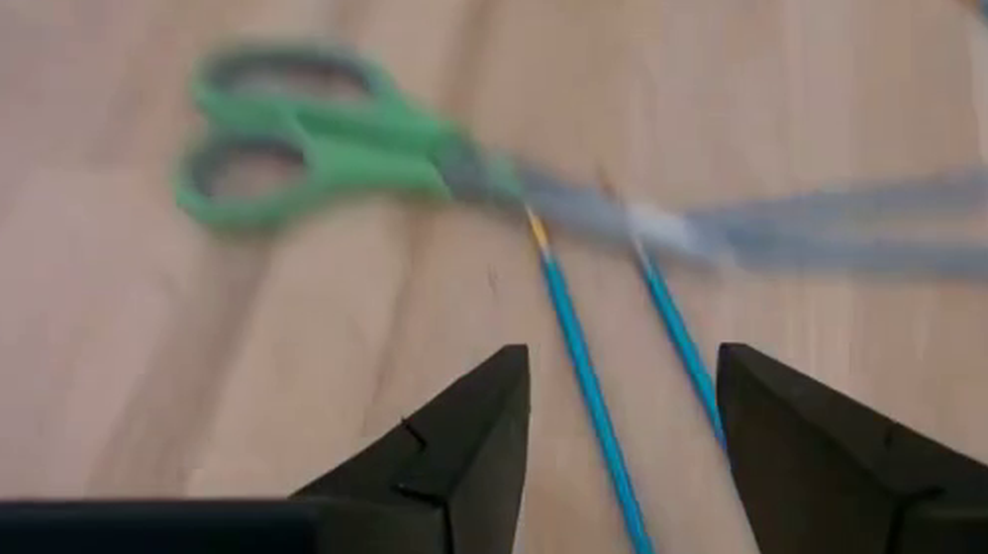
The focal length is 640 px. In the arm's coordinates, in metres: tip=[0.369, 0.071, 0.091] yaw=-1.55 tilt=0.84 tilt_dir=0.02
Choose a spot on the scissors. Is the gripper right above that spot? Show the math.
Scissors: pixel (381, 151)
Where the gripper would land: (597, 461)
Offset right in the image ≈ -0.070 m
Offset up in the image ≈ 0.096 m
Image right, in the arm's axes = (cos(yaw), sin(yaw)) = (cos(-1.55), sin(-1.55)) = (0.021, -1.000)
Image up, in the arm's axes = (-sin(yaw), cos(yaw)) = (1.000, 0.021)
Move = offset right * image right + offset up * image up = -0.070 * (0.021, -1.000) + 0.096 * (1.000, 0.021) = (0.095, 0.072) m
Goal = tip + move = (0.369, 0.071) + (0.095, 0.072) = (0.464, 0.143) m
Distance to move = sqrt(0.095^2 + 0.072^2) = 0.119 m
Lined up (within 0.02 m)? 0.119 >= 0.02, so no
